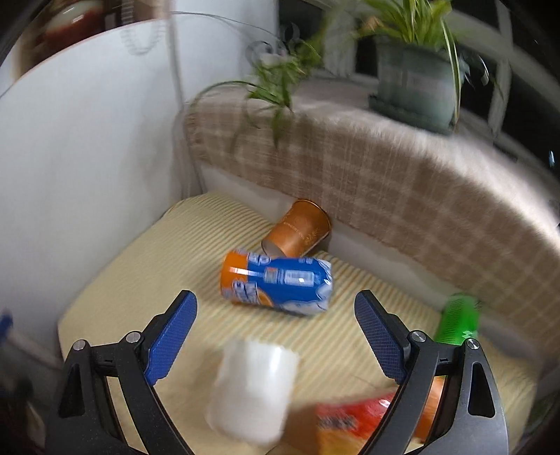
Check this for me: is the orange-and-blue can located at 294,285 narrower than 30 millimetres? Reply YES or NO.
NO.
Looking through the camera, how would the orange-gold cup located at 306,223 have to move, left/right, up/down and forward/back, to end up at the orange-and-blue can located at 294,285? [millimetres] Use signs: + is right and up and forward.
[-22, -68, -71]
